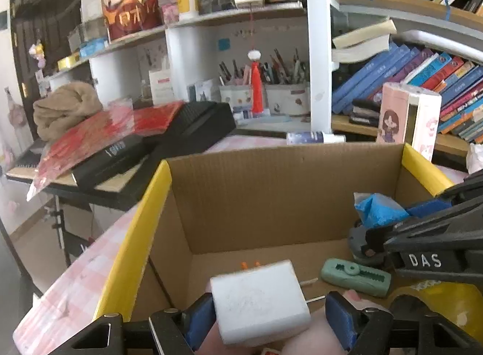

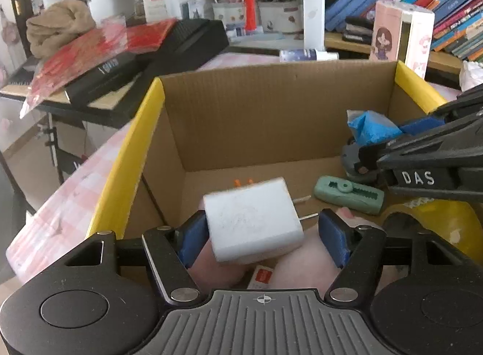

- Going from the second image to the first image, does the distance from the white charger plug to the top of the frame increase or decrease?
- increase
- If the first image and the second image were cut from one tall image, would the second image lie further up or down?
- down
